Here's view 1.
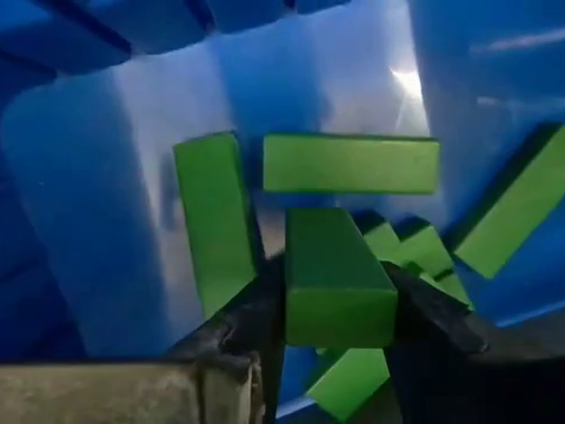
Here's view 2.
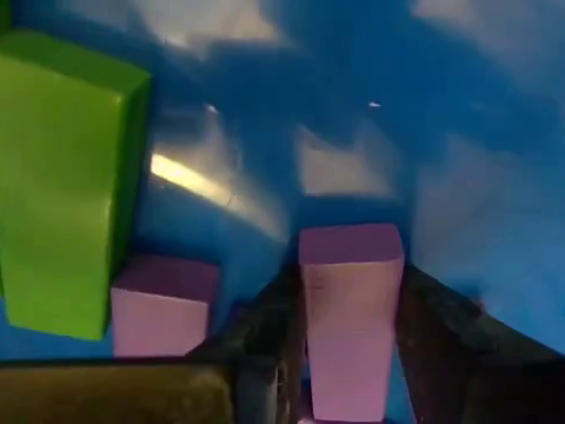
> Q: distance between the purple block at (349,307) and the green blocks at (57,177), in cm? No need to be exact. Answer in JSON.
{"result_cm": 7}
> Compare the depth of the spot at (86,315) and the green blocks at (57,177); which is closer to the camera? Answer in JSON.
{"result": "green blocks at (57,177)"}
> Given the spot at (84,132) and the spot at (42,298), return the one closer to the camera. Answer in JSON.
{"result": "spot at (84,132)"}
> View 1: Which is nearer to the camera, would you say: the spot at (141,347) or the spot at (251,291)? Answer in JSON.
{"result": "spot at (251,291)"}
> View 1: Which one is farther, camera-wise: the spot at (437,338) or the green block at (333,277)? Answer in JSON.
{"result": "green block at (333,277)"}
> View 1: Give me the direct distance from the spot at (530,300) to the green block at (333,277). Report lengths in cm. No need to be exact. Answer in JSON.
{"result_cm": 16}
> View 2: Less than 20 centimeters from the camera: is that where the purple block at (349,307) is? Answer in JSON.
{"result": true}
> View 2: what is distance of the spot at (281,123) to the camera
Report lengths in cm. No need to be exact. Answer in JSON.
{"result_cm": 8}
